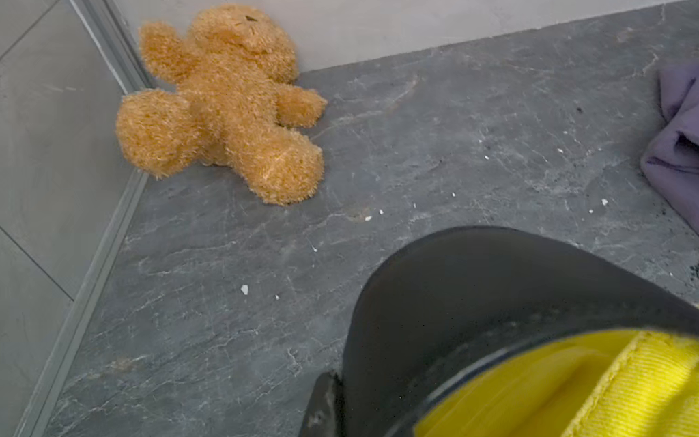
distance from camera to pixel (635, 171)? I need it in inches.
Answer:
In camera coordinates, pixel (635, 171) has a depth of 16.5 inches.
What's farther from the viewpoint: pixel (153, 318) or pixel (582, 74)?
Answer:
Looking at pixel (153, 318) and pixel (582, 74), the one further back is pixel (582, 74).
How far off is pixel (278, 171) from pixel (153, 318)? I need it in inches.
Answer:
The distance separating pixel (153, 318) and pixel (278, 171) is roughly 6.7 inches.
Depth estimate for pixel (38, 366), please. I need it in inches.
Answer:
In this image, the depth of pixel (38, 366) is roughly 19.0 inches.
Between pixel (635, 171) and pixel (38, 366), what's the distance? I need it in inches.
Answer:
The real-world distance between pixel (635, 171) and pixel (38, 366) is approximately 23.6 inches.
Tell me the distance between the camera and pixel (278, 171). I need it in inches.
Answer:
Pixel (278, 171) appears at a camera distance of 16.9 inches.
